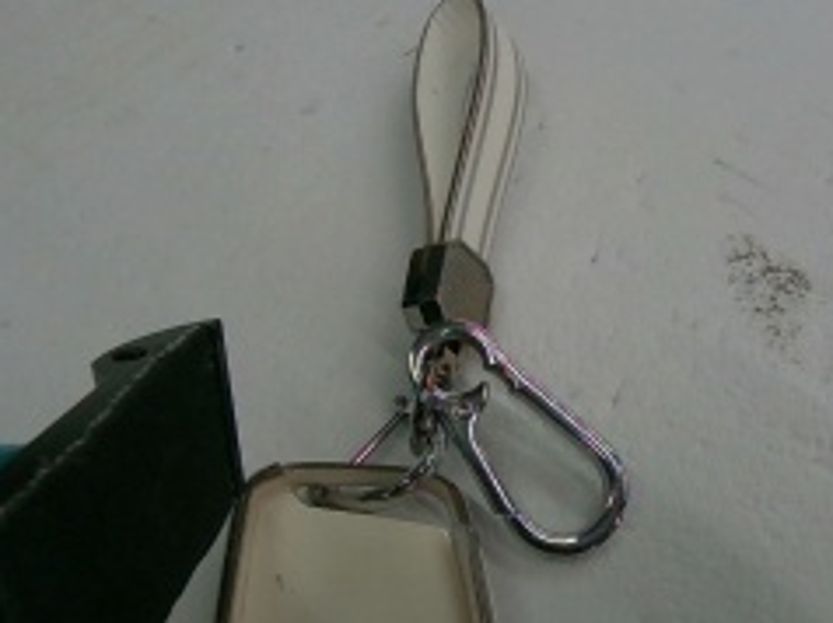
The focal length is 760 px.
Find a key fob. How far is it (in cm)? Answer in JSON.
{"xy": [358, 617], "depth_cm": 10.8}
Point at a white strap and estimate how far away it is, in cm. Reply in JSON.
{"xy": [467, 110], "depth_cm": 16.3}
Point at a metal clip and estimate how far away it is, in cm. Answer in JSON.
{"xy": [544, 460], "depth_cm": 13.6}
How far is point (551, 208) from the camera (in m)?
0.17
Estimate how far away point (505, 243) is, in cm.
16.4
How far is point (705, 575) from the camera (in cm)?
12.6
